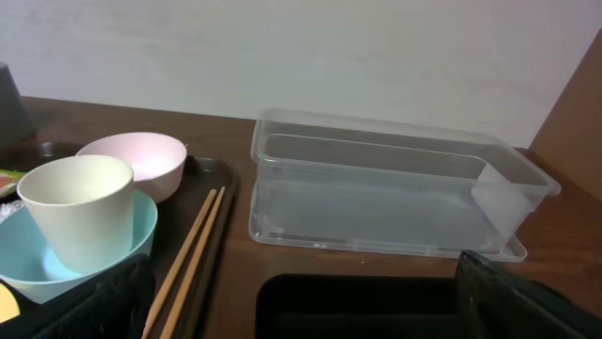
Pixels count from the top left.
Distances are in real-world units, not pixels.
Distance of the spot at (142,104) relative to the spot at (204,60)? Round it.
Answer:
16 cm.
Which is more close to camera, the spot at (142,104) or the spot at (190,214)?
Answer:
The spot at (190,214).
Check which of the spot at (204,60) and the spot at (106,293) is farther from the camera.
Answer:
The spot at (204,60).
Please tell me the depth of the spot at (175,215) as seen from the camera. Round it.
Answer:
34 cm.
